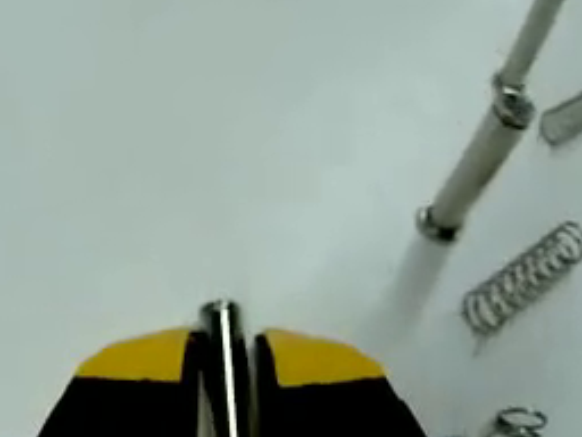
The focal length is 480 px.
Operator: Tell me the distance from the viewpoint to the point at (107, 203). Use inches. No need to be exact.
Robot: About 6 in.
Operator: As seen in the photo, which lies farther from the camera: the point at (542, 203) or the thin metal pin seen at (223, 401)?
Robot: Probably the point at (542, 203).
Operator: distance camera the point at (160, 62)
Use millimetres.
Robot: 180 mm, roughly.
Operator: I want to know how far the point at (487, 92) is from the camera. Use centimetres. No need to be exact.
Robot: About 20 cm from the camera.
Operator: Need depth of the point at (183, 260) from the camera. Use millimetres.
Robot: I'd say 141 mm.
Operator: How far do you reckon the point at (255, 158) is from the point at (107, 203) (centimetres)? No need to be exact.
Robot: Looks like 5 cm.
